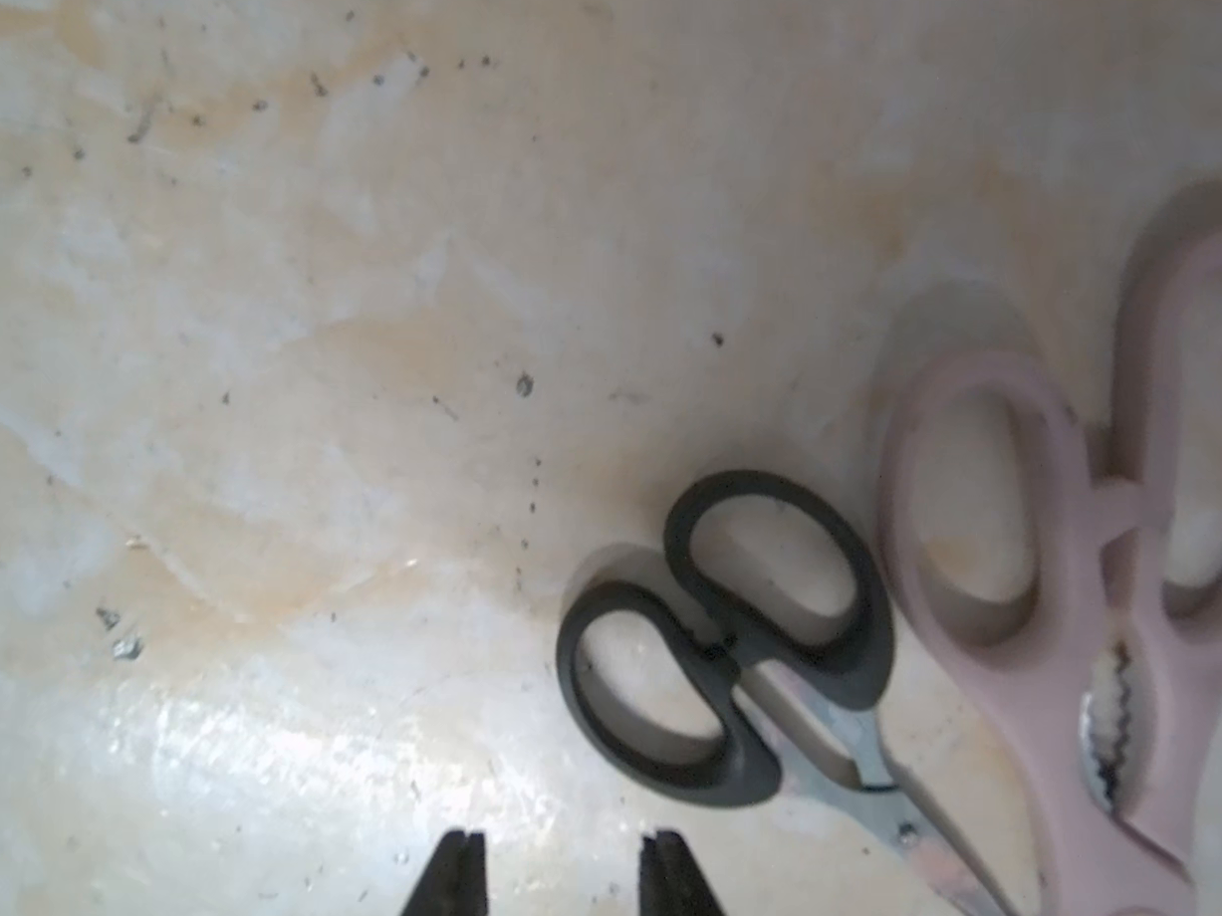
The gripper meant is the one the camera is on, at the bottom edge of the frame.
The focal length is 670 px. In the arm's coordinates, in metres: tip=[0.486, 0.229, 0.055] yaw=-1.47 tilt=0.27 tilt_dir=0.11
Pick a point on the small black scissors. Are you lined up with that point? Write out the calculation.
Small black scissors: at (735, 649)
Where the gripper would land: (538, 730)
Gap right in the picture ≈ 0.036 m
Gap up in the picture ≈ 0.017 m
Picture right, in the arm's axes = (cos(yaw), sin(yaw)) = (cos(-1.47), sin(-1.47)) = (0.101, -0.995)
Picture up, in the arm's axes = (-sin(yaw), cos(yaw)) = (0.995, 0.101)
Move = gap right * picture right + gap up * picture up = 0.036 * (0.101, -0.995) + 0.017 * (0.995, 0.101) = (0.021, -0.034) m
Target = tip + move = (0.486, 0.229) + (0.021, -0.034) = (0.507, 0.195) m
Length of the move = sqrt(0.021^2 + (-0.034)^2) = 0.040 m
Lined up (within 0.02 m)? 0.040 >= 0.02, so no
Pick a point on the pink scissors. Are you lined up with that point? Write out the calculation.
Pink scissors: at (1174, 752)
Where the gripper would land: (538, 730)
Gap right in the picture ≈ 0.118 m
Gap up in the picture ≈ 0.001 m
Picture right, in the arm's axes = (cos(yaw), sin(yaw)) = (cos(-1.47), sin(-1.47)) = (0.101, -0.995)
Picture up, in the arm's axes = (-sin(yaw), cos(yaw)) = (0.995, 0.101)
Move = gap right * picture right + gap up * picture up = 0.118 * (0.101, -0.995) + 0.001 * (0.995, 0.101) = (0.013, -0.117) m
Target = tip + move = (0.486, 0.229) + (0.013, -0.117) = (0.499, 0.112) m
Length of the move = sqrt(0.013^2 + (-0.117)^2) = 0.118 m
Lined up (within 0.02 m)? 0.118 >= 0.02, so no
